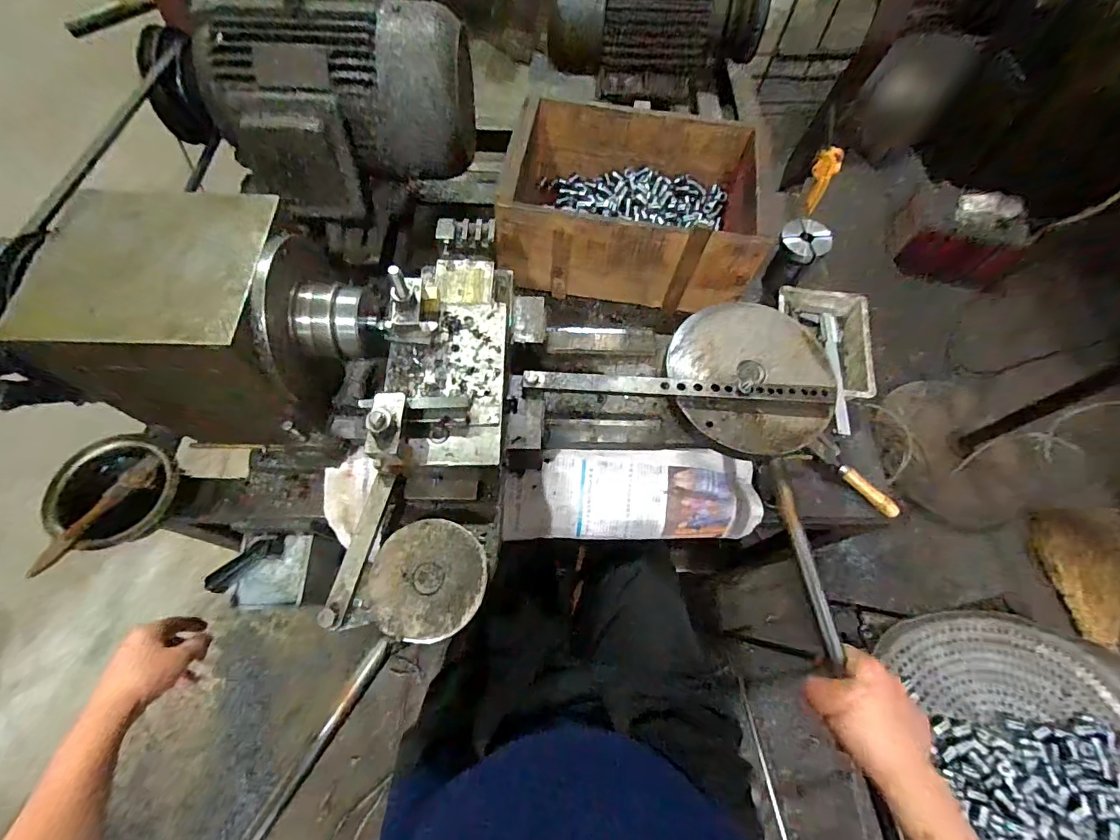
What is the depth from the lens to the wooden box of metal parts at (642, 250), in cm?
72.0
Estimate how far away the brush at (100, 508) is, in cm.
54.0
